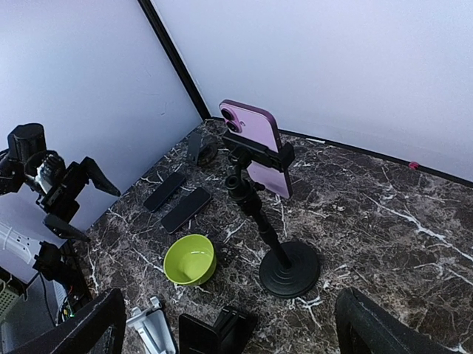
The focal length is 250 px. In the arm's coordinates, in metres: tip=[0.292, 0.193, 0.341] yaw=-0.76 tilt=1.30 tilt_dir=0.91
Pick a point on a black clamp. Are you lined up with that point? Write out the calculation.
Black clamp: pixel (255, 150)
Going straight down, the gripper lands: below the picture
Error right in the picture ~ 0.004 m
Error up in the picture ~ 0.186 m
Picture right, in the arm's axes = (cos(yaw), sin(yaw)) = (cos(-0.76), sin(-0.76)) = (0.725, -0.689)
Picture up, in the arm's axes = (-sin(yaw), cos(yaw)) = (0.689, 0.725)
Move = error right * picture right + error up * picture up = 0.004 * (0.725, -0.689) + 0.186 * (0.689, 0.725) = (0.131, 0.132) m
Goal = tip + move = (0.292, 0.193) + (0.131, 0.132) = (0.423, 0.325) m
Distance to move = sqrt(0.131**2 + 0.132**2) = 0.186 m
Lined up (within 0.02 m)? 0.186 >= 0.02, so no
